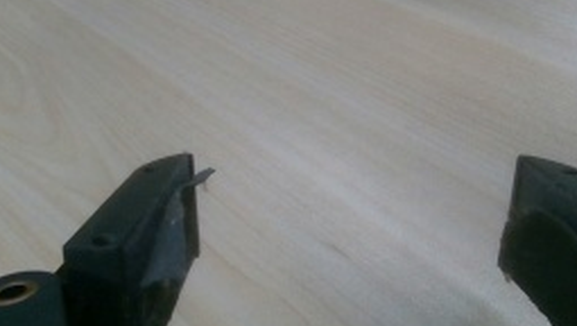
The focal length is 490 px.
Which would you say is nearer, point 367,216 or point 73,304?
point 73,304

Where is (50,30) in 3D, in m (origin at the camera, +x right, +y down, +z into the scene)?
(-0.114, -0.064, 0.237)

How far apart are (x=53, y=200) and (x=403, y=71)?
135mm

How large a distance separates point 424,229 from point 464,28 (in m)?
0.08

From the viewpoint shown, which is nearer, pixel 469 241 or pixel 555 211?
pixel 555 211

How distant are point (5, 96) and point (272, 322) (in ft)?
0.53

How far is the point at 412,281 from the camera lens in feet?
0.45

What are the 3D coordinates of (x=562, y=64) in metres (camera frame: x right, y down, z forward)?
(0.093, -0.034, 0.163)

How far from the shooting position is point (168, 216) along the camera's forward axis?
0.08m

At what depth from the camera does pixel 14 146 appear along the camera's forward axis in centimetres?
20.0

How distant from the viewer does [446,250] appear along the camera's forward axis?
0.14 metres

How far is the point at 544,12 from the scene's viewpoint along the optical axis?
17.7 centimetres

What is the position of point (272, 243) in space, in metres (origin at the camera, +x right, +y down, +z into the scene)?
(-0.005, 0.024, 0.151)

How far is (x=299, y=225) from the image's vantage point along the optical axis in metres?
0.15

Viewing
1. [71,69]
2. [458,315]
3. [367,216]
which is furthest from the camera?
[71,69]

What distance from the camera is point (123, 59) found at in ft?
0.70

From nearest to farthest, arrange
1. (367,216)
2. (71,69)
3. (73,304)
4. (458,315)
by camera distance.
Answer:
(73,304) → (458,315) → (367,216) → (71,69)

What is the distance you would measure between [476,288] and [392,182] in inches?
1.58

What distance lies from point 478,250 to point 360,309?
0.121ft

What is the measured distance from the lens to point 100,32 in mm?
228

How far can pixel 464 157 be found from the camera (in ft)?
0.50

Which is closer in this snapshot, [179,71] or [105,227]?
[105,227]
